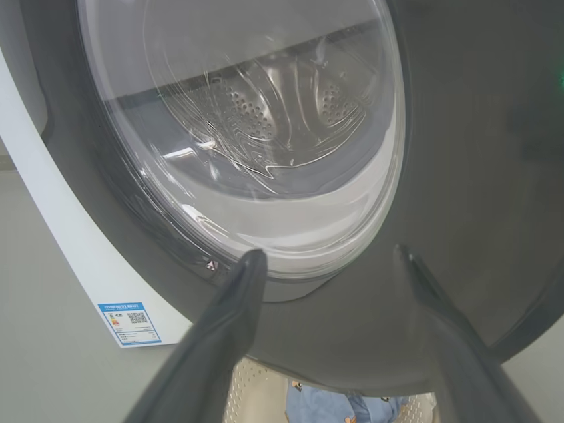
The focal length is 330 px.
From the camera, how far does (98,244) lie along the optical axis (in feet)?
1.561

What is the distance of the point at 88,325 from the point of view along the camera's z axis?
2.217ft

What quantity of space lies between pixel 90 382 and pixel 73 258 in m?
0.235

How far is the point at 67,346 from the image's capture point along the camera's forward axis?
64.0 centimetres

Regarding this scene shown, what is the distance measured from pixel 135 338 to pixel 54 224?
23.5 cm

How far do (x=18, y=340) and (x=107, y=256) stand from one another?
351 millimetres

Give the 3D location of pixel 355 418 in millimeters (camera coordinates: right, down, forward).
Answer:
(89, 252, 379)

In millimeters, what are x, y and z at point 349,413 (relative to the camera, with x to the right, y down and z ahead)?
(80, 241, 372)

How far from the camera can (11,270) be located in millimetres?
837

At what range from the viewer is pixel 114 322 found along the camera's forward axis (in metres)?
0.562

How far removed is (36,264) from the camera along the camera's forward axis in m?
0.850

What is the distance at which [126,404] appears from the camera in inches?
21.01

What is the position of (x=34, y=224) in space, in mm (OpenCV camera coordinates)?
(-667, 36, 999)

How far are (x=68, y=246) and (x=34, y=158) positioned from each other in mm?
125

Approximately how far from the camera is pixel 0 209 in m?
1.085

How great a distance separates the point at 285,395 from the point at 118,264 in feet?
1.045

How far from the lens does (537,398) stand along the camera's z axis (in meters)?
0.449
